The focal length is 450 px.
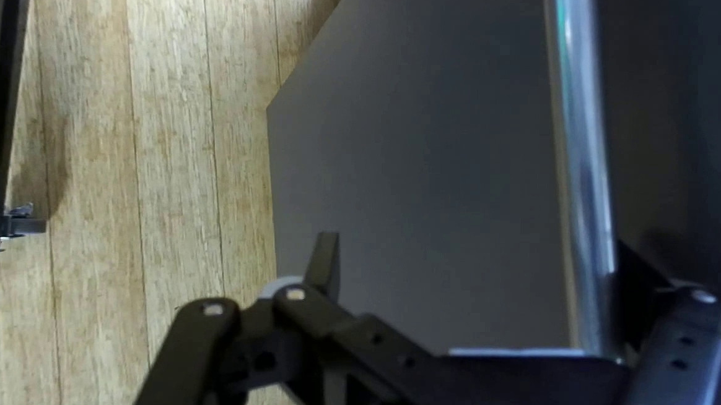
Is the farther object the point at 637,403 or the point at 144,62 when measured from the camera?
the point at 144,62

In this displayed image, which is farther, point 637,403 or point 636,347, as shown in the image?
point 636,347

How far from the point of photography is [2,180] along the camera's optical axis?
26.09 inches

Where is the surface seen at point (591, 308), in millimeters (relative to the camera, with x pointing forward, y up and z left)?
(128, -30, -66)

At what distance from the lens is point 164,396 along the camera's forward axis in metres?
0.082

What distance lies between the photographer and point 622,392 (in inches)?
2.91

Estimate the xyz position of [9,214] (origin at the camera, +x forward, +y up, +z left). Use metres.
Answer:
(0.694, -0.017, 0.522)

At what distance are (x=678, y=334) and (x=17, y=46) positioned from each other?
2.756 feet

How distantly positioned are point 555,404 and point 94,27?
0.952 m

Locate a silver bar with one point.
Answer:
(582, 149)

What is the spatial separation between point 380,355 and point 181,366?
39 mm

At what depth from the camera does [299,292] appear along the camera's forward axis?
0.116 m

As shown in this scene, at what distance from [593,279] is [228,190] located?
0.824 meters

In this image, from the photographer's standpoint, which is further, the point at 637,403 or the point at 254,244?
the point at 254,244

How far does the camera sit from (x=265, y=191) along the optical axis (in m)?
0.915

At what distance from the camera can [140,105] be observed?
833 millimetres

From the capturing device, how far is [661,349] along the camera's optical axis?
8.7cm

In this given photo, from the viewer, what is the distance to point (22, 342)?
0.758 metres
